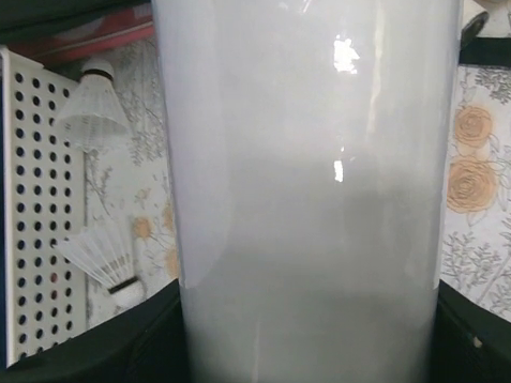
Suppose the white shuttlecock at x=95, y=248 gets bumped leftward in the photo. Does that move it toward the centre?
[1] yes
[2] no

[2] no

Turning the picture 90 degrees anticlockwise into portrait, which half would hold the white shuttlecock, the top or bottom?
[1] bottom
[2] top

[1] bottom

